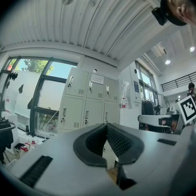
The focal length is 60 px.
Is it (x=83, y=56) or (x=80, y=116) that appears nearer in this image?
(x=80, y=116)

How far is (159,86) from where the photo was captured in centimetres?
360.0

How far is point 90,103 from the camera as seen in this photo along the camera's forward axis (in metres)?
0.822

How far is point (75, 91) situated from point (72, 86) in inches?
3.50

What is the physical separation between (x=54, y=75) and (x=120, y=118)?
195.0cm

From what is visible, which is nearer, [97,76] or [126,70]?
[97,76]

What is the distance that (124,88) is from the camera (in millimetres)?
1228

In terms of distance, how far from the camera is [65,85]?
75.5cm

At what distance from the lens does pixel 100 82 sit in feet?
3.093

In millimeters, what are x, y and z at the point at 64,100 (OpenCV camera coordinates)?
(-436, 38, 716)

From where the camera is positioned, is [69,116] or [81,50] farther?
[81,50]

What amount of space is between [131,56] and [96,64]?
0.983 meters

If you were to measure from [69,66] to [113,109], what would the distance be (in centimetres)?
175.7

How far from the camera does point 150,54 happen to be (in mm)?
2482

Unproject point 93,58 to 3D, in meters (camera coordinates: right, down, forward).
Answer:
(-0.161, -1.185, 1.541)

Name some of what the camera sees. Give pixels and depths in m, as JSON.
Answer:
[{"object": "lockers", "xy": [87, 102], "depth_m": 0.811}]

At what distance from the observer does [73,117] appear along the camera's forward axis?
0.712 metres

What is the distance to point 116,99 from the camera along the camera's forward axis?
981 millimetres
